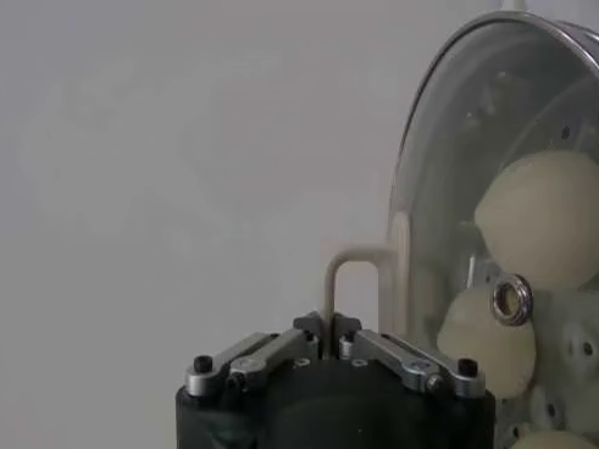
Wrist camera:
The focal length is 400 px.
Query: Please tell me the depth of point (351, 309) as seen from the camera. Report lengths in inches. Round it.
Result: About 19 inches
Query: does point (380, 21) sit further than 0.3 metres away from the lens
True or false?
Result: True
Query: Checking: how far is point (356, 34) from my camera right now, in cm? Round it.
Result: About 53 centimetres
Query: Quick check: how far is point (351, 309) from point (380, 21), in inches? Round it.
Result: About 15 inches
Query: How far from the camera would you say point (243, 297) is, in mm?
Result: About 470 millimetres
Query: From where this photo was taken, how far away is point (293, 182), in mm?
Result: About 495 millimetres
